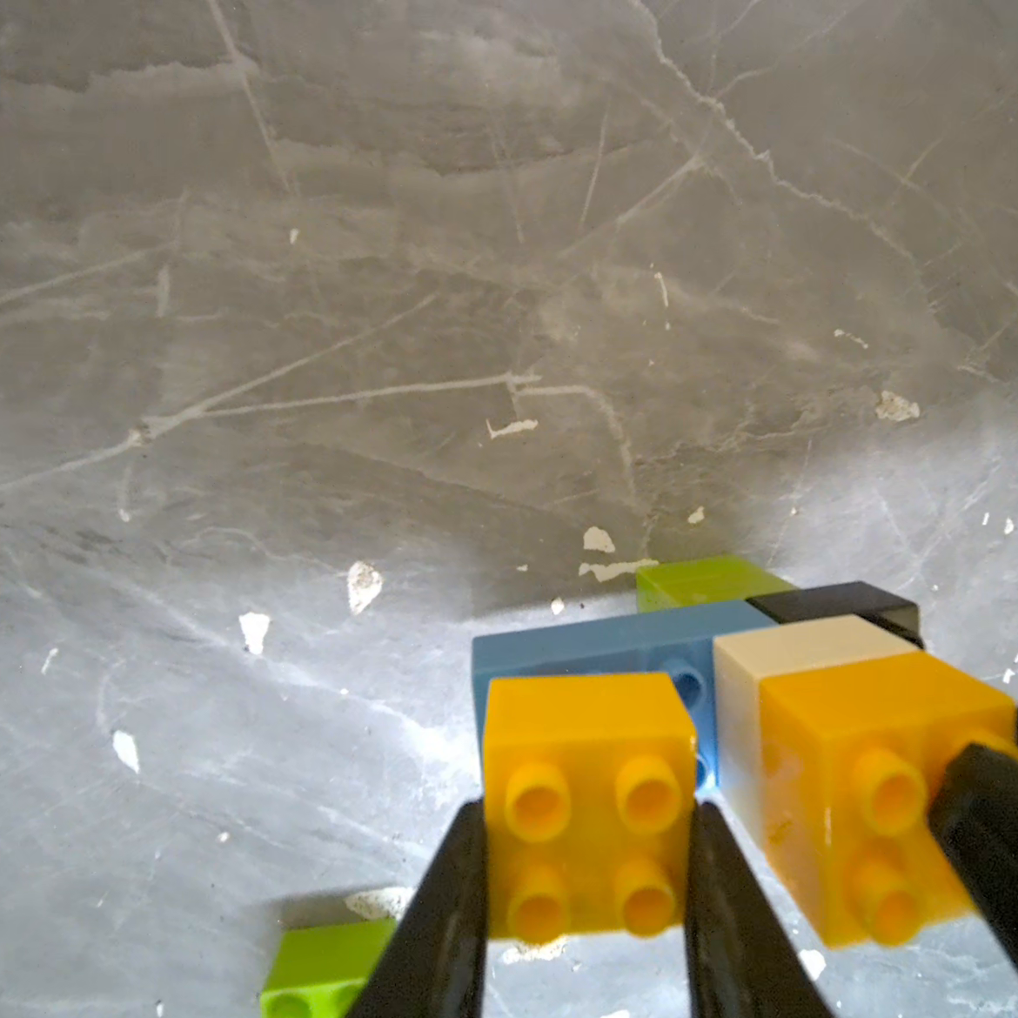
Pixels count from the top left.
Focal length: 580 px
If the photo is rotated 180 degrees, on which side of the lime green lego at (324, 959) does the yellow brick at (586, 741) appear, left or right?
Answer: left
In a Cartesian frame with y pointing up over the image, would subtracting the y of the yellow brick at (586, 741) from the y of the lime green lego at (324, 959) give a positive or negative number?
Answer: negative
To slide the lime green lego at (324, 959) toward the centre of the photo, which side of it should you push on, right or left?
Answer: left
